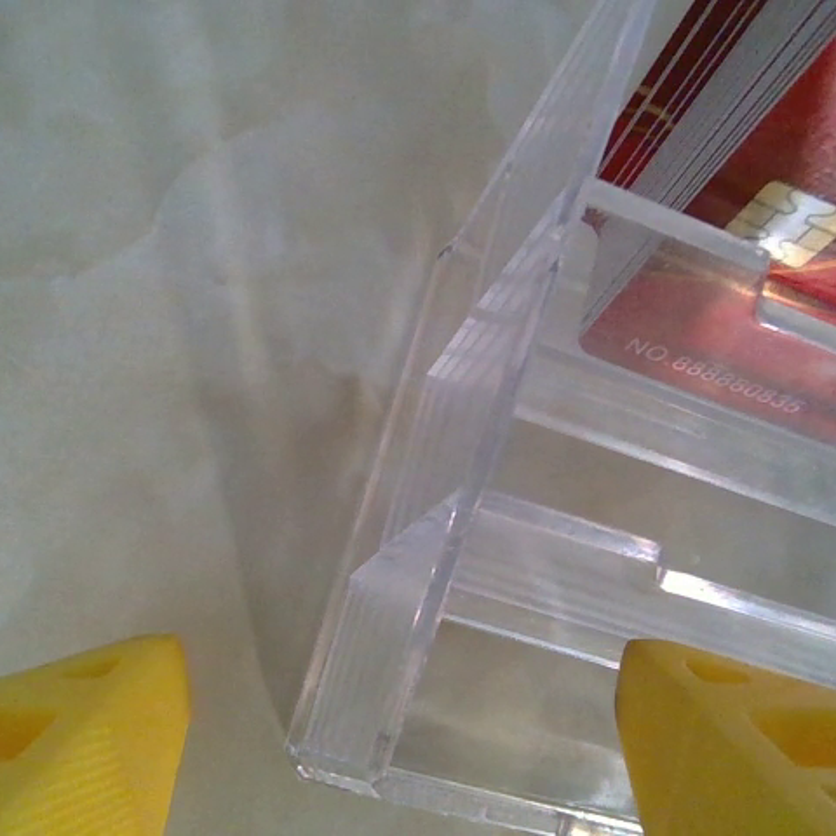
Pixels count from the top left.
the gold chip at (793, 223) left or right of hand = Right
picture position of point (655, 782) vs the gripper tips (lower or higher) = Lower
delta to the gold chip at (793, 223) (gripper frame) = Right 42 mm / up 59 mm / forward 6 mm
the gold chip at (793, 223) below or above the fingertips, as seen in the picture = Above
